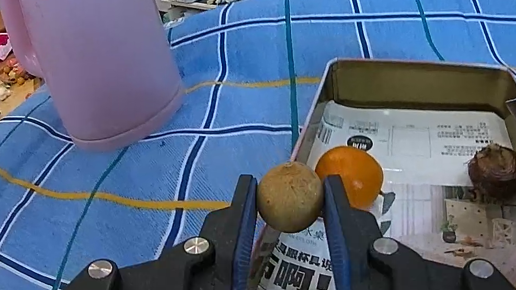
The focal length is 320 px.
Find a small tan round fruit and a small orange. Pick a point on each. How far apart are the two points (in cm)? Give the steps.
Small tan round fruit: at (290, 195), depth ≈ 10.6 cm
Small orange: at (360, 172), depth ≈ 17.0 cm
Difference across the image ≈ 4.0 cm
Depth difference = 17.0 - 10.6 = 6.4 cm
Distance = √(difference across the image² + depth difference²) = √(4.0² + 6.4²) = 7.5 cm
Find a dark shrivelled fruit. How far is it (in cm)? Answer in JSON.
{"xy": [496, 170], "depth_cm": 16.0}
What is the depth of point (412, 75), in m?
0.240
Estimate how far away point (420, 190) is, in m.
0.186
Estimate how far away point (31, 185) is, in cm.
21.3
